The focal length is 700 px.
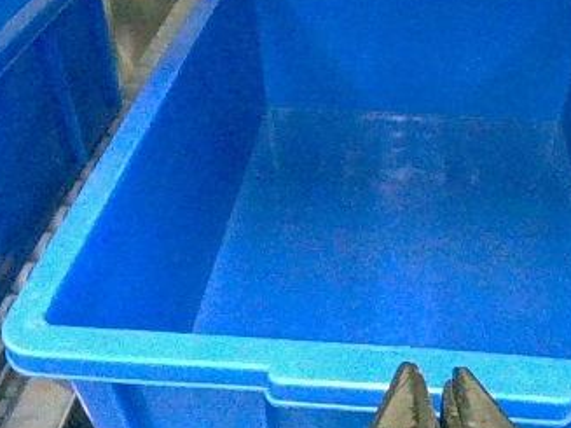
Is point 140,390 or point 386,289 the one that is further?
point 386,289

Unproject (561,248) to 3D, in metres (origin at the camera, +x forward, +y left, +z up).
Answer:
(0.560, -0.230, -0.029)

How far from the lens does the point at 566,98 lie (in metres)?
0.693

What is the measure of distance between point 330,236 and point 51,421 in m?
0.261

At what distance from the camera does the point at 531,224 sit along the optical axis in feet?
1.923

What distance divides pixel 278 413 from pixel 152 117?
0.209 metres

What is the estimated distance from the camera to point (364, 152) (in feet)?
2.262

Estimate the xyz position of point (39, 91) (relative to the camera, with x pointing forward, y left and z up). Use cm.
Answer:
(57.1, 19.0, 9.5)

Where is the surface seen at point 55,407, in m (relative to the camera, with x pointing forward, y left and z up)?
(0.440, 0.139, -0.119)

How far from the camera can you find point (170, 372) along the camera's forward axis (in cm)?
28.3

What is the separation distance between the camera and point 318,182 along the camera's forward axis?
652 mm

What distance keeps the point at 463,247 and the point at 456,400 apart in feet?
1.645

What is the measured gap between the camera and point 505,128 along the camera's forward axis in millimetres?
716

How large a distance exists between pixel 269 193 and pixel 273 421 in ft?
1.140

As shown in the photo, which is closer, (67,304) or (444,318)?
(67,304)

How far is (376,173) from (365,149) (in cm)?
4.5

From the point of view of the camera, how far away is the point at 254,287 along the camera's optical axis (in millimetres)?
551

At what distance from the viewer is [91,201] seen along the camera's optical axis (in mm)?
373

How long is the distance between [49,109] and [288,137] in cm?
23.4

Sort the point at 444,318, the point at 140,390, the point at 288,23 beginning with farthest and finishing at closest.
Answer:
the point at 288,23
the point at 444,318
the point at 140,390

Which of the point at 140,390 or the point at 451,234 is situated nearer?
the point at 140,390

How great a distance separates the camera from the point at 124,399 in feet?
1.048

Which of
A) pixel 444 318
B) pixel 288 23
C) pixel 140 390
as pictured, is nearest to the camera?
pixel 140 390
